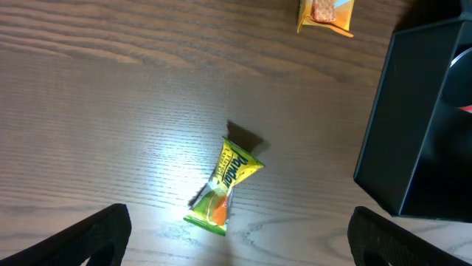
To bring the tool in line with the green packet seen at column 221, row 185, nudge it left.
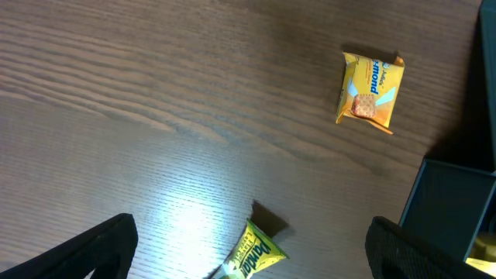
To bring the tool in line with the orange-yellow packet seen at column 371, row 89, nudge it right.
